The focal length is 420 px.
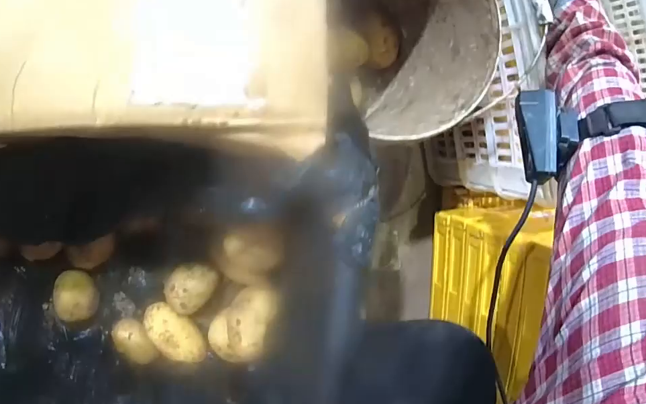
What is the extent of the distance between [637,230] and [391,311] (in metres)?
0.528

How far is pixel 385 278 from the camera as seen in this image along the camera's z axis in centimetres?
66.9

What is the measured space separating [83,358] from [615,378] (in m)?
0.616

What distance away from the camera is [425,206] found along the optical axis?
2.280 ft

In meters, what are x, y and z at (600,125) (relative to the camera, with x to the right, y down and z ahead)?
(0.205, -0.054, 0.251)

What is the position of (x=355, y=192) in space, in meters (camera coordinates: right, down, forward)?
(0.022, -0.007, 0.278)

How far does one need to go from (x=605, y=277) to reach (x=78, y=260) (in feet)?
1.943

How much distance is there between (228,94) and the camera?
24.6 cm

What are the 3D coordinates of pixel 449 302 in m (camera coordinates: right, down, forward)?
(0.182, 0.146, 0.567)

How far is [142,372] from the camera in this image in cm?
48.1

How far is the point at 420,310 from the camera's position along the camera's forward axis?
706mm

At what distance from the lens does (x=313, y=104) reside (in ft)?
0.882

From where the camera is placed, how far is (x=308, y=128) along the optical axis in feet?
0.885

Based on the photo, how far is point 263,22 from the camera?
0.807ft

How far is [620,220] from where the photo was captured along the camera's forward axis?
0.207m

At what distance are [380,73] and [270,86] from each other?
390mm
